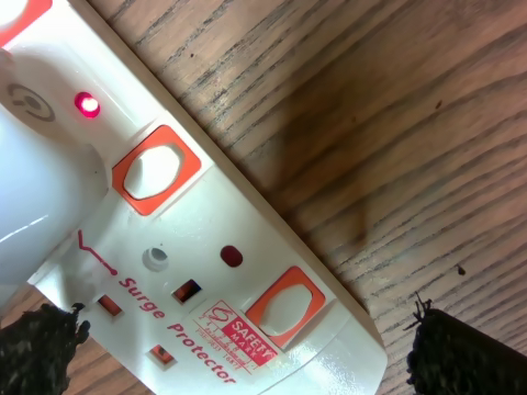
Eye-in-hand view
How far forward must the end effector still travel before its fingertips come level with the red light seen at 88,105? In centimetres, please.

around 1.9 centimetres

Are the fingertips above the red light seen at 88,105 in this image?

no

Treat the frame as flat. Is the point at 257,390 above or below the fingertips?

below

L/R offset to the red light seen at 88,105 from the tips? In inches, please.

left by 1.6 inches

